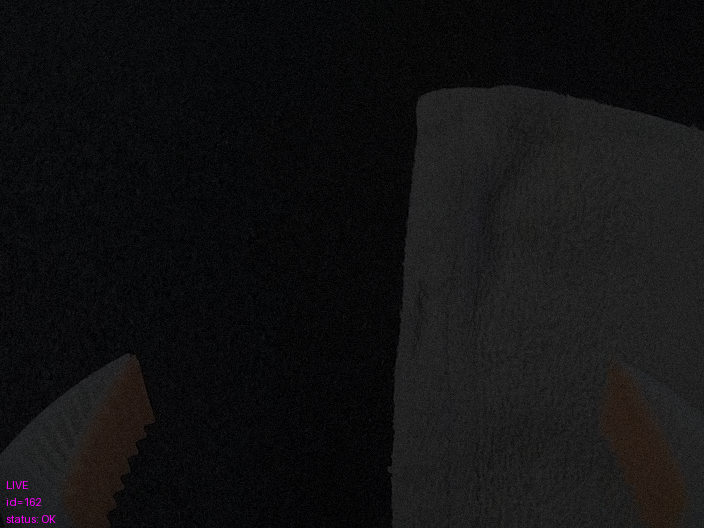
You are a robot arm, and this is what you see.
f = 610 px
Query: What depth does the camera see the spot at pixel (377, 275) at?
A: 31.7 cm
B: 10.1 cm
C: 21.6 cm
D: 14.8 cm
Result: D
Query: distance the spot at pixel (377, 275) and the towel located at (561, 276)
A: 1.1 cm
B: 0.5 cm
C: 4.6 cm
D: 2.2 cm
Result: C
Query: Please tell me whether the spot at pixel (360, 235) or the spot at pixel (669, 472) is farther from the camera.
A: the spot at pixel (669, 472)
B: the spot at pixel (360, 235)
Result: B
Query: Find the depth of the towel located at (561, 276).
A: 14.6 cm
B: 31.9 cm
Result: A
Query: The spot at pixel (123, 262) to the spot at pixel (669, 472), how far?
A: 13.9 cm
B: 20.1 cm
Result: A
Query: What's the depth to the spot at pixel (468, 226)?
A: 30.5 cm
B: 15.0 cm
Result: B
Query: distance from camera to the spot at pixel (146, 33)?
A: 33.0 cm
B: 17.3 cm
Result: B
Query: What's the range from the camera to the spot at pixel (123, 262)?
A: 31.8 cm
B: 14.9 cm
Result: B
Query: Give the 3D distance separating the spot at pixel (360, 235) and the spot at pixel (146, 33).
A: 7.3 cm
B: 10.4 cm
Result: B
